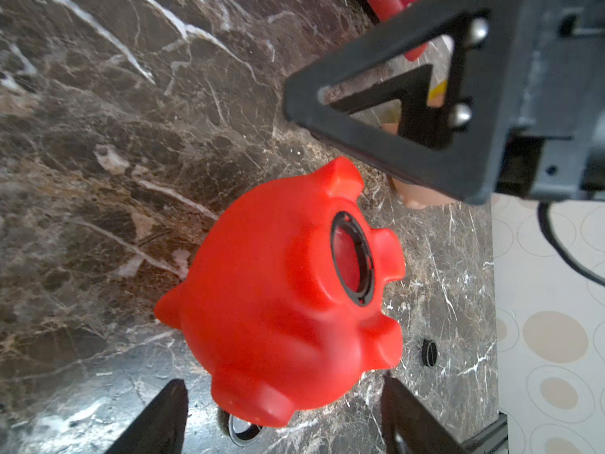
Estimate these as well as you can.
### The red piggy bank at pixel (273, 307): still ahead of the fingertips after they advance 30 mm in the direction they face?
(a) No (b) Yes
a

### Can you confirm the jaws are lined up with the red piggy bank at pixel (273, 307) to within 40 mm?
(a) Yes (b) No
a

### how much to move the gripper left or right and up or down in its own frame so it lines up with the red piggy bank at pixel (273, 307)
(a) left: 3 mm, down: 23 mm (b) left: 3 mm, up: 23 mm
b

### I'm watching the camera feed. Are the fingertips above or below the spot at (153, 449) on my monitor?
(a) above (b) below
a

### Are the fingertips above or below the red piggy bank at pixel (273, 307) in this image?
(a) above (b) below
b

